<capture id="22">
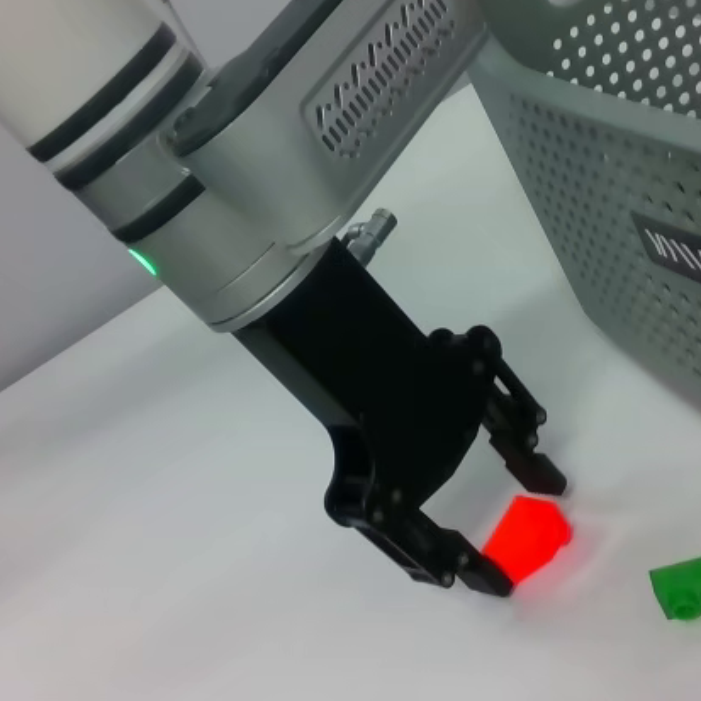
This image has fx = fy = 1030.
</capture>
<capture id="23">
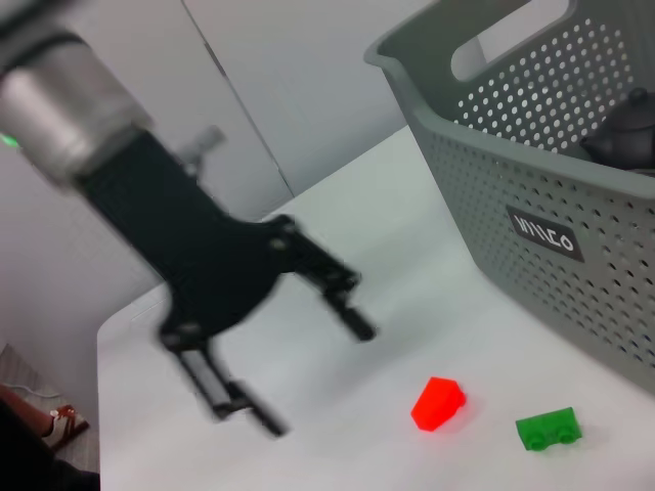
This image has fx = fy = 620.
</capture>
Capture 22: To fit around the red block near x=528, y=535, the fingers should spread 3.3 centimetres.
